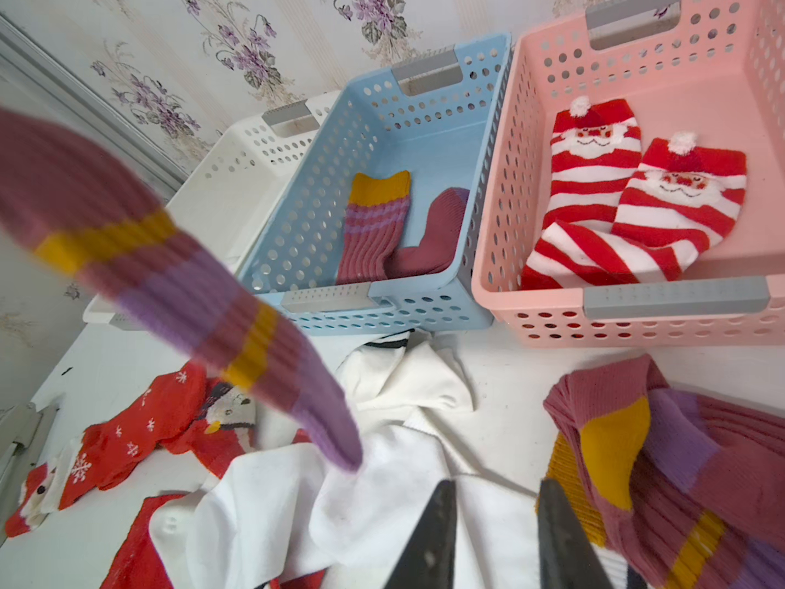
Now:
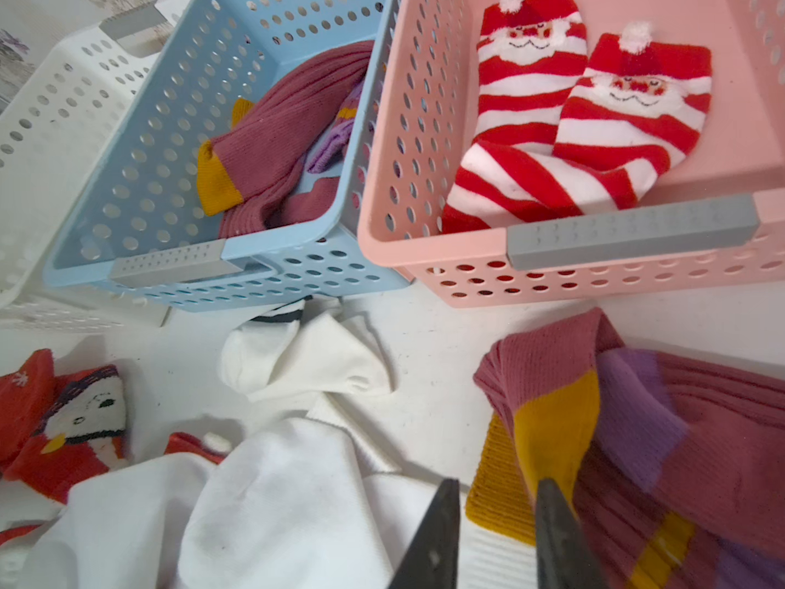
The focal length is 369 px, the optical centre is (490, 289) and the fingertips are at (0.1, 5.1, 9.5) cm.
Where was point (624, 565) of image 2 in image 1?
[665, 556]
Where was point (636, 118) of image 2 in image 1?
[681, 207]
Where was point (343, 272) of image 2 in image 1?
[442, 312]
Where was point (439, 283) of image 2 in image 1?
[522, 325]
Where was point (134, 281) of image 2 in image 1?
[297, 307]
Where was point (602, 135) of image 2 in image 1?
[653, 219]
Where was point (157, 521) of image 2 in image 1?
[293, 493]
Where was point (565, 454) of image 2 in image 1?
[619, 466]
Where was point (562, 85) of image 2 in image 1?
[620, 175]
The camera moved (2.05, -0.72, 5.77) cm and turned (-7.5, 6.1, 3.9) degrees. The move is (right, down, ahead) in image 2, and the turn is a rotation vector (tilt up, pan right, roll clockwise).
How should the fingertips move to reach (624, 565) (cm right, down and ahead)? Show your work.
Match in image 1: (665, 556)
Lens distortion: small
Corrected for the turn = (665, 556) rotated by (7.5, -6.1, -3.9) degrees = (622, 470)
Disparity in y = 470 - 565 = -95 px
Pixels from centre = 470 - 289 = 181 px
Depth = (focal length * move down - pixels from centre * move ahead) / disparity = (369 * (-0.72) - 181 * 5.77) / (-95) = (-265.68 - 1044.37) / (-95) = -1310.05 / (-95) = 13.8 cm
Right of the camera ≈ 5.0 cm
Down from the camera ≈ 9.6 cm
From the fingertips = (right, down, depth) - fingertips = (5.0, 9.6, 13.8) - (0.1, 5.1, 9.5) = (4.9, 4.5, 4.3) cm
Between the fingers? no
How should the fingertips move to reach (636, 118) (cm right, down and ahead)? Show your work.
Match in image 1: (681, 207)
Lens distortion: small, but non-square pixels can throw off triangulation
Depth ≈ 20.7 cm
Right of the camera ≈ 8.2 cm
Down from the camera ≈ -8.9 cm
From the fingertips = (right, down, depth) - fingertips = (8.2, -8.9, 20.7) - (0.1, 5.1, 9.5) = (8.1, -14.0, 11.2) cm
Between the fingers? no
